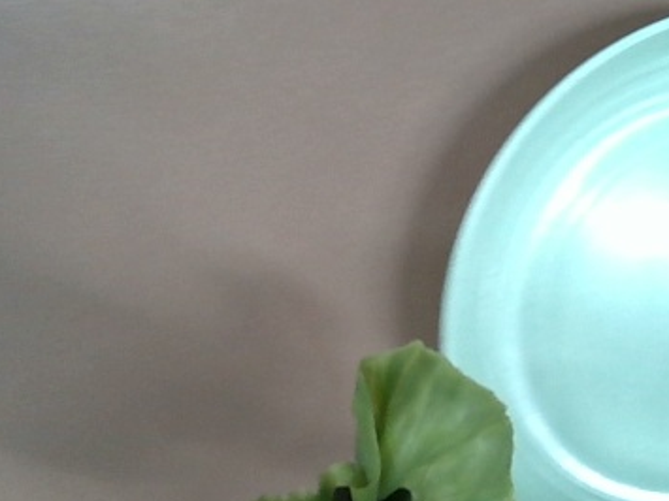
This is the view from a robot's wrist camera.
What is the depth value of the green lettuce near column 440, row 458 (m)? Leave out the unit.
0.162

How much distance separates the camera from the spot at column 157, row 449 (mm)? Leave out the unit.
250

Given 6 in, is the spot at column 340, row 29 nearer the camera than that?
no

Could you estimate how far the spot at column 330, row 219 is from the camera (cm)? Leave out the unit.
24.0

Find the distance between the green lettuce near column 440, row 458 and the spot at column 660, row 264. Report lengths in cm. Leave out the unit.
12.1

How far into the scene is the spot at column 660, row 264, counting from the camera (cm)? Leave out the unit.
23.6

